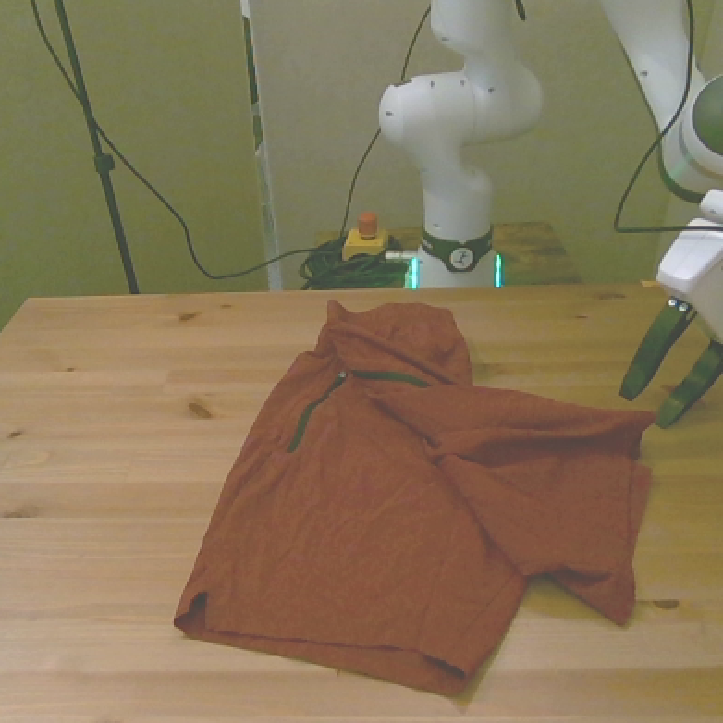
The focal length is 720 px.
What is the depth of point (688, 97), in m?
0.774
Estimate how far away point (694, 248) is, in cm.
62.2
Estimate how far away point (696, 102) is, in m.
0.669
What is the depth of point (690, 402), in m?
0.716
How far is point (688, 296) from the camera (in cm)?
63.7
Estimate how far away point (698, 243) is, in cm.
62.2
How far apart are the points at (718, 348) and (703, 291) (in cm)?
11.5
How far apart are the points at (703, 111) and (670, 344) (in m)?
0.218
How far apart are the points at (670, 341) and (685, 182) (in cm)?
20.7
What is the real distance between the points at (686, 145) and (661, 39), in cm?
15.5
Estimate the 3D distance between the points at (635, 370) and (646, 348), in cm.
2.3
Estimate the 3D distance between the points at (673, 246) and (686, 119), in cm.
13.9
